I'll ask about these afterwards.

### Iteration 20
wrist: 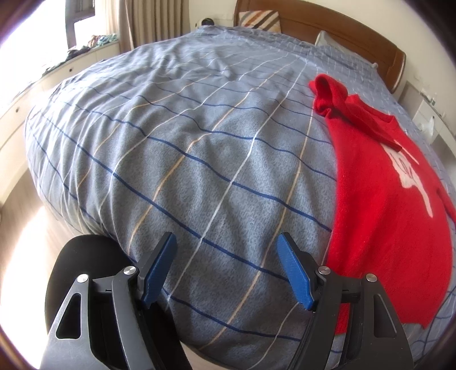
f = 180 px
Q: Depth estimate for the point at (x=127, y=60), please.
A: 0.369 metres.

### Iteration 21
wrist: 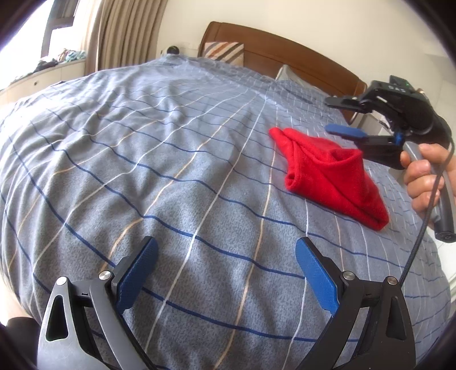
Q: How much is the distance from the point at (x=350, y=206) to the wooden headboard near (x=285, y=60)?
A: 1.714 metres.
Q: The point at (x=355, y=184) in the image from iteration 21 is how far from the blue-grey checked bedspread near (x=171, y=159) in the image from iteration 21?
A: 0.230 metres.
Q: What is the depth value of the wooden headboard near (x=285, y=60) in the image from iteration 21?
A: 1.281 metres.
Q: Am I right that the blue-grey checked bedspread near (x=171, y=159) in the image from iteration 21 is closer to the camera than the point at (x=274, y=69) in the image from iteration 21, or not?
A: Yep.
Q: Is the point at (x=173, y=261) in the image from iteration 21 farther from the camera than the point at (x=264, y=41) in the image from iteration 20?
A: Nope.
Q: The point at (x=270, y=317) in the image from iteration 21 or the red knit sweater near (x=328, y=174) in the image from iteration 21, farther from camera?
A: The red knit sweater near (x=328, y=174) in the image from iteration 21.
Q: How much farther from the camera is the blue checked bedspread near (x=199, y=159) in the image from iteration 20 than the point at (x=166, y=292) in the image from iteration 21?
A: 0.052 metres.
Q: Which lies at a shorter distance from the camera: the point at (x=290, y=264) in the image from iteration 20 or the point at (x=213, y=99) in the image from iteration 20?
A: The point at (x=290, y=264) in the image from iteration 20.
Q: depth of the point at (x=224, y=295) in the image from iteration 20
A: 0.106 metres.
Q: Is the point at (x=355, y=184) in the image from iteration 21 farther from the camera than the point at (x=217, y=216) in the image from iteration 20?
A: Yep.
